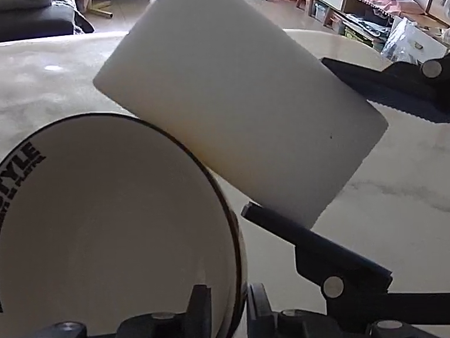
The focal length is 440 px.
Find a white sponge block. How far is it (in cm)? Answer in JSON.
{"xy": [202, 68], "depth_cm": 15.2}
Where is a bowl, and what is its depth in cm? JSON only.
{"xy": [97, 225], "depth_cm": 16.6}
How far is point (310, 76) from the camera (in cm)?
16.1
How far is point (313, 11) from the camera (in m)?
3.253
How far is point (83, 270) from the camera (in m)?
0.168
